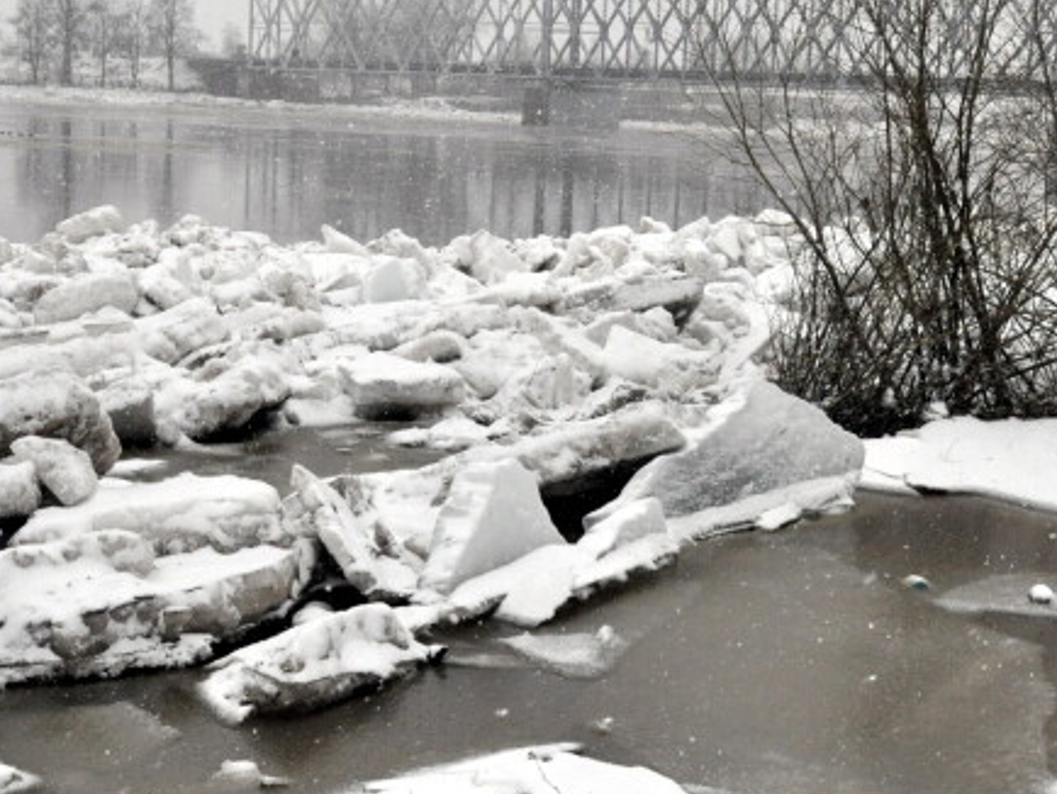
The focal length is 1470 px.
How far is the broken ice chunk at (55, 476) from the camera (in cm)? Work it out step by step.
Edge pixels: (27, 436), (86, 501)
Physical span ≈ 32.2 cm
Span in the image = √((86 - 27)² + (501 - 436)²) = 88 px
Distance = focal length × physical span / span in the image = 1470 × 32.2 / 88 = 537.9 cm
